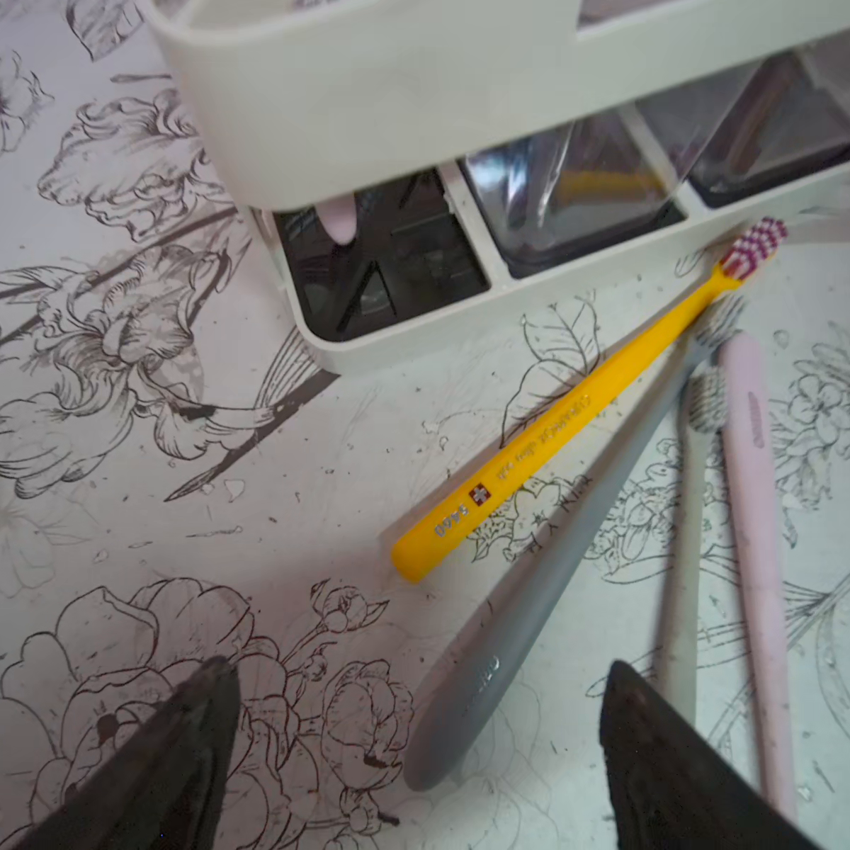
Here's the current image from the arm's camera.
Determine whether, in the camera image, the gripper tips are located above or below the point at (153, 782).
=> above
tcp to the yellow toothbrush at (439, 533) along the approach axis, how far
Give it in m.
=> around 0.056 m
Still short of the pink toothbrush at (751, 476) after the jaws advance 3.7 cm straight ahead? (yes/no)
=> yes
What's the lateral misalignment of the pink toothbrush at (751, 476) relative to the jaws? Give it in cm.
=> right: 10.8 cm
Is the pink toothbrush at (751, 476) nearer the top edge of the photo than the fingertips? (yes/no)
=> yes
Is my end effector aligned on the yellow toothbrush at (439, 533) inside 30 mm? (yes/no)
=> yes
